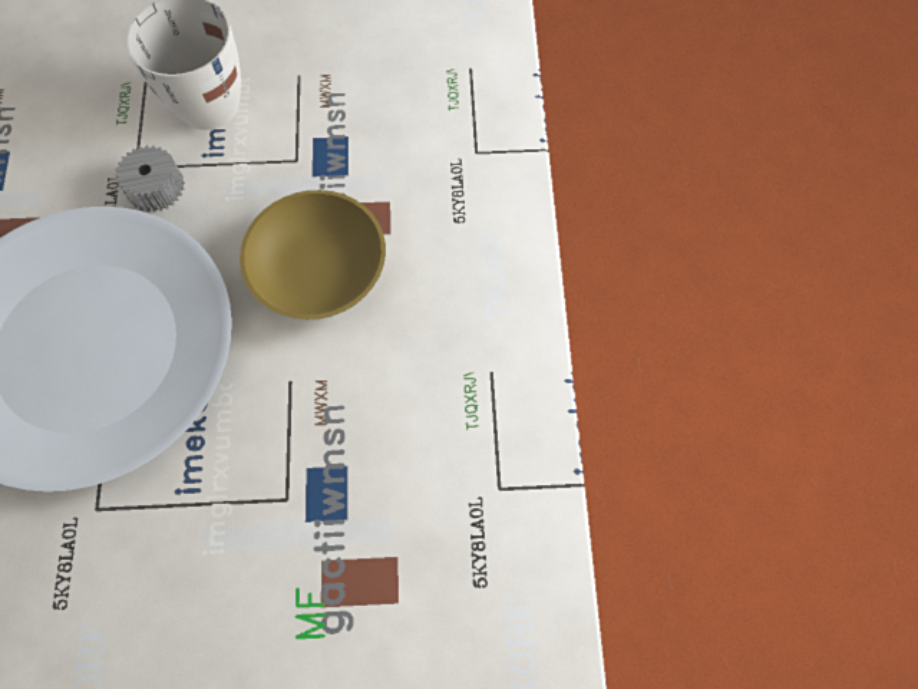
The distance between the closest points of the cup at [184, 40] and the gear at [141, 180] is 2.7 cm.
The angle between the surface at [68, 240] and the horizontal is 18°.
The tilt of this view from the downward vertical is 22°.
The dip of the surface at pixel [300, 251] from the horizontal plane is 0°.
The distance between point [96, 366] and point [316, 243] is 16.1 cm.
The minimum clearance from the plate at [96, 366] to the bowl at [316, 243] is 1.5 cm.
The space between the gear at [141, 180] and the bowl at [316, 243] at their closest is 6.7 cm.
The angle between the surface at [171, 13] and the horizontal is 88°.
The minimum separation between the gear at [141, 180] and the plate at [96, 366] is 0.7 cm.
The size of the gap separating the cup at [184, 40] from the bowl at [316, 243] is 8.4 cm.
